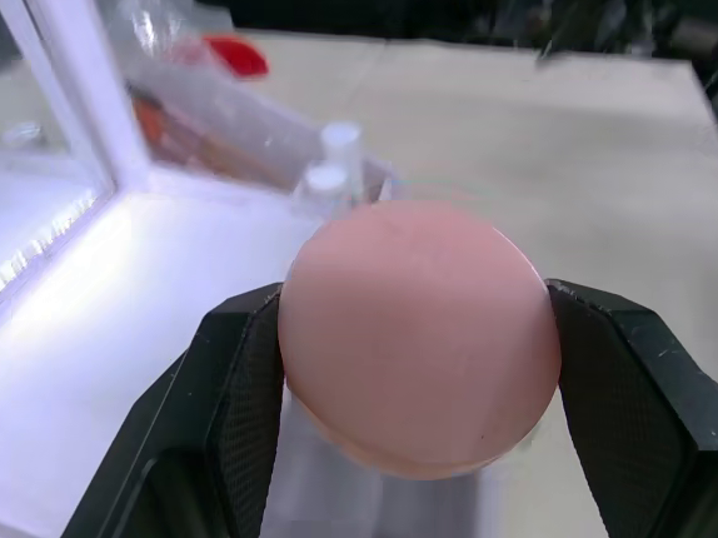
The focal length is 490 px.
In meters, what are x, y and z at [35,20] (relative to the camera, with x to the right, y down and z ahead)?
(-0.137, -0.106, 0.206)

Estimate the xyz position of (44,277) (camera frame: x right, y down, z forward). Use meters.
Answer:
(-0.145, 0.004, 0.227)

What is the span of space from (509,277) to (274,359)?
0.148ft

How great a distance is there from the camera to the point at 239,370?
67 mm

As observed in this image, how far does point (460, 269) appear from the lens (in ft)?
0.293

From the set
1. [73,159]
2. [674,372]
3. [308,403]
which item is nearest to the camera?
[674,372]

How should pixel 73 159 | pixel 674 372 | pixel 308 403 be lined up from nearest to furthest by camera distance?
1. pixel 674 372
2. pixel 308 403
3. pixel 73 159

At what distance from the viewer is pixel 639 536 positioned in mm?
64

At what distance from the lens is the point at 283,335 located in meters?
0.086

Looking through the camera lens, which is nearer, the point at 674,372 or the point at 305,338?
the point at 674,372

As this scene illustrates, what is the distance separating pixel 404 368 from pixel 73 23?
8.57 inches

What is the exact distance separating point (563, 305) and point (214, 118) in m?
0.294

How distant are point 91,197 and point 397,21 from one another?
2.407ft

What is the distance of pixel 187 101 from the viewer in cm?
31.4

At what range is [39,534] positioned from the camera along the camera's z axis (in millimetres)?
145

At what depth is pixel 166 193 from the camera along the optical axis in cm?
25.7

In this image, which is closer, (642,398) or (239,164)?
(642,398)

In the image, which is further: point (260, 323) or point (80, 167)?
point (80, 167)

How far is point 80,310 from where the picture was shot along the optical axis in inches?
8.22

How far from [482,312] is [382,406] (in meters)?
0.024

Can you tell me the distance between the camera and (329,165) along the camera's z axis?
0.299 meters

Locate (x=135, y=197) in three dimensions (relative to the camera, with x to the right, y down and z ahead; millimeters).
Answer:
(-118, -38, 259)
